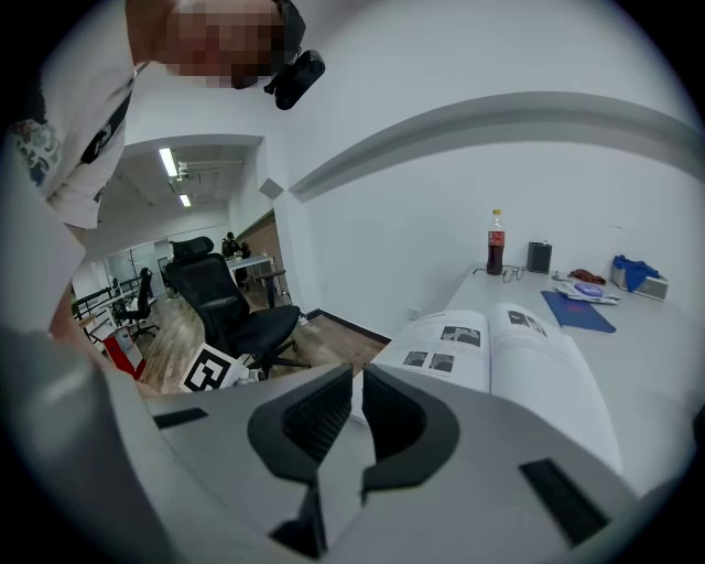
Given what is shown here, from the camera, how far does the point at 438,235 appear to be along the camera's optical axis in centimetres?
85.7

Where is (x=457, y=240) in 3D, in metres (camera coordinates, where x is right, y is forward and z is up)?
(0.539, 0.791, 0.222)

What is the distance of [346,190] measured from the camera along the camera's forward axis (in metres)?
1.228

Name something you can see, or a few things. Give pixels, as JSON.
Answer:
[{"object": "book", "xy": [485, 346]}]

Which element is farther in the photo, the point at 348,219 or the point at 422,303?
the point at 348,219

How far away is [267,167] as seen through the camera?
138.8cm

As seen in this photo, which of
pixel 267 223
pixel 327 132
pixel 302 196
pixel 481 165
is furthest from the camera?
pixel 267 223

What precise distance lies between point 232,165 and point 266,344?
402.8 centimetres

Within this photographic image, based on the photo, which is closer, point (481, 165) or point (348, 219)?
point (481, 165)

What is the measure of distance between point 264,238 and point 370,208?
2.641 m

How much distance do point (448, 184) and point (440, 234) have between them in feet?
0.892

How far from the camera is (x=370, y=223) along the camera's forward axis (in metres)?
1.160

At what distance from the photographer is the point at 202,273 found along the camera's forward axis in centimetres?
92.9

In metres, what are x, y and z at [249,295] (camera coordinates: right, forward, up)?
(-2.467, 3.453, -0.308)

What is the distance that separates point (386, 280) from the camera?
1.214 m

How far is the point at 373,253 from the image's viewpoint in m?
1.223

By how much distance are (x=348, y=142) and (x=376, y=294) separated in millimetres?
1115

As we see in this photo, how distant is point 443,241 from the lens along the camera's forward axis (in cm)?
85.0
